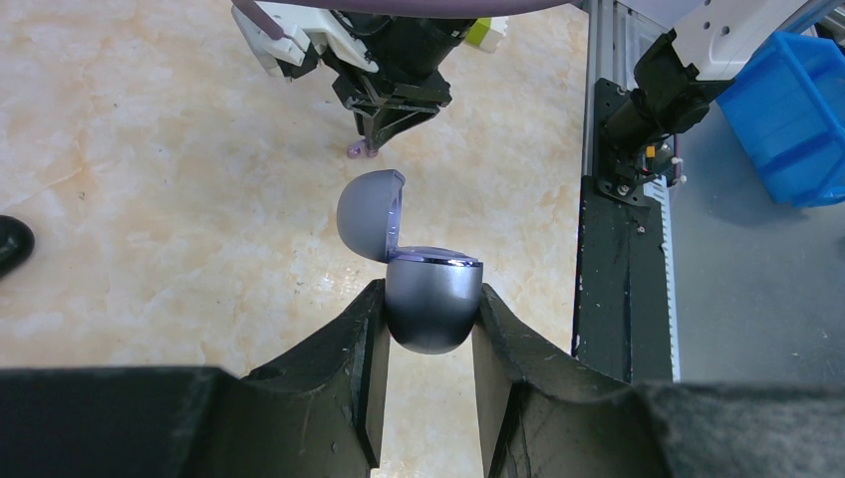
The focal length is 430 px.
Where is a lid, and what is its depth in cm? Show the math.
Position in the image: (371, 196)
Endpoints: (363, 256), (374, 172)
Size in pixels = √((374 - 363)² + (256 - 172)²) = 85 px
Actual size ≈ 2.4 cm
Distance from the camera = focal length × actual size / size in pixels = 430 × 2.4 / 85 = 12.1 cm
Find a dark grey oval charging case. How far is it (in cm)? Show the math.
Position in the image: (432, 283)
Endpoints: (370, 173), (460, 342)
Size in pixels = √((460 - 370)² + (342 - 173)²) = 191 px
Actual size ≈ 5.3 cm
Distance from the camera = focal length × actual size / size in pixels = 430 × 5.3 / 191 = 11.9 cm
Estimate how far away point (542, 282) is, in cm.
44.1
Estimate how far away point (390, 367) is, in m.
0.354
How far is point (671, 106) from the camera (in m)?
0.450
